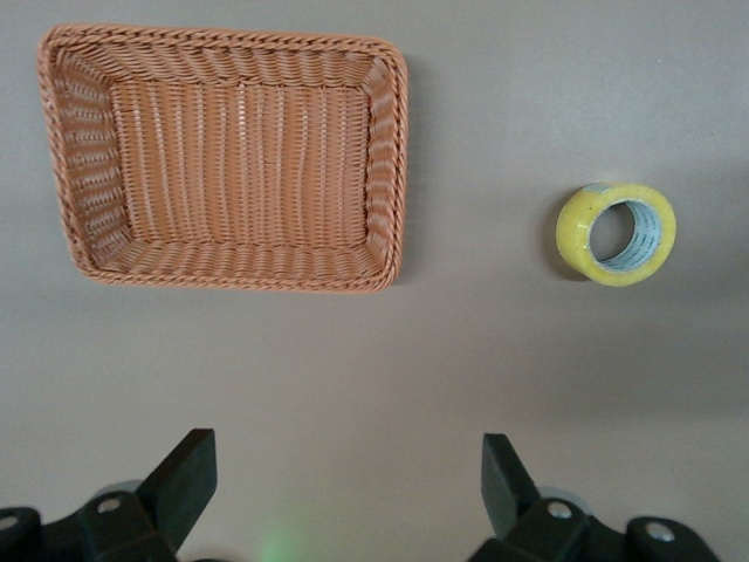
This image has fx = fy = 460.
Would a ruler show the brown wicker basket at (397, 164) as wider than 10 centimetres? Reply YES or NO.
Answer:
YES
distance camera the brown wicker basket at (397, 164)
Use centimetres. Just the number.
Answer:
44.2
